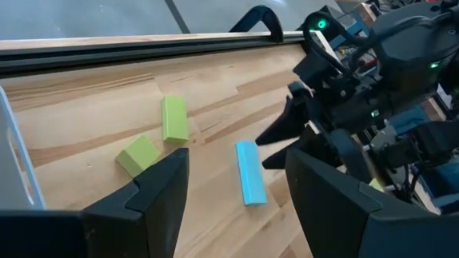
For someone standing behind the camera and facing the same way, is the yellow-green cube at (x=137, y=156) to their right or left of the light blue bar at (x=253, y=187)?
left
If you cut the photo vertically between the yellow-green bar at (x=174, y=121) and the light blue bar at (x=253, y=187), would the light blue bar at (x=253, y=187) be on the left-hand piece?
no
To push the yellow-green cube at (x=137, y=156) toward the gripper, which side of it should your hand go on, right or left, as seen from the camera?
left
